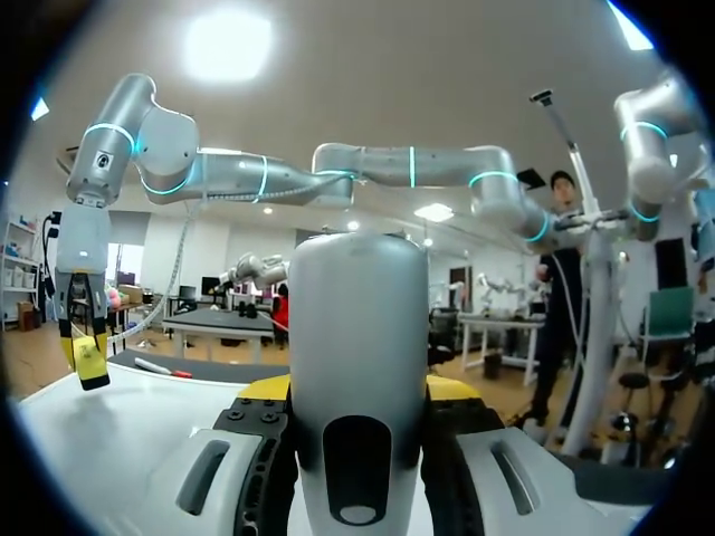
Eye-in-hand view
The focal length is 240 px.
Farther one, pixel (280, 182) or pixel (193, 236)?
Pixel (193, 236)

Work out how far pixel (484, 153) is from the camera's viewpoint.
43.5 cm

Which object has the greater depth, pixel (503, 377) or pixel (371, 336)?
Pixel (503, 377)

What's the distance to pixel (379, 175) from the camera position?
51.1 cm

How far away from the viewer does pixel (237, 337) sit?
118.6 cm

